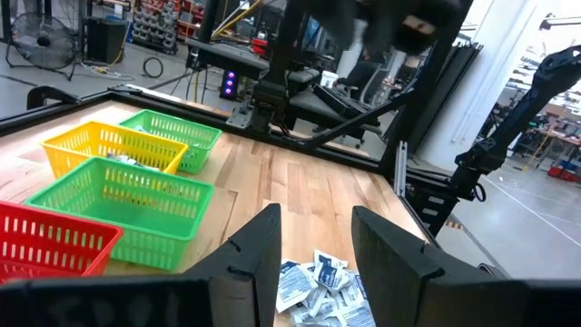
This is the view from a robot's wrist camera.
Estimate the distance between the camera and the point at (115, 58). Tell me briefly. Its depth is about 376.7 cm.
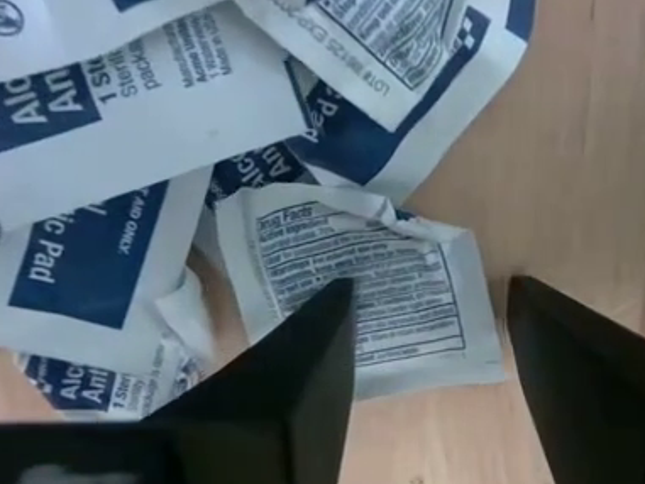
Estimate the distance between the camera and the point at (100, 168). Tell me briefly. Its depth is about 6.9 cm.
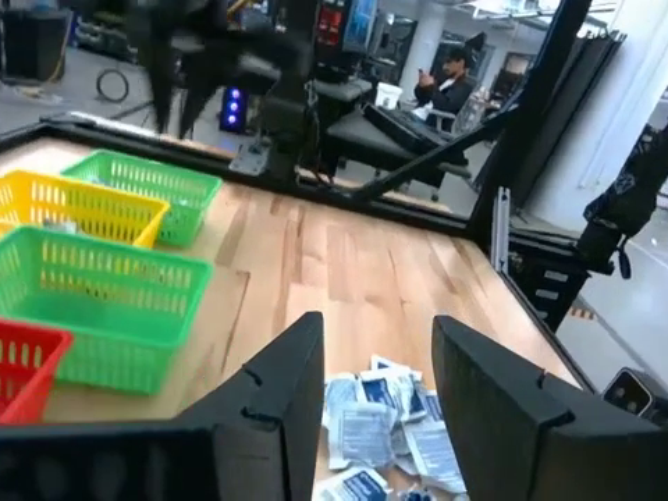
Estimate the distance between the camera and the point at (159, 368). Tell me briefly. Its depth is about 35.8 cm.
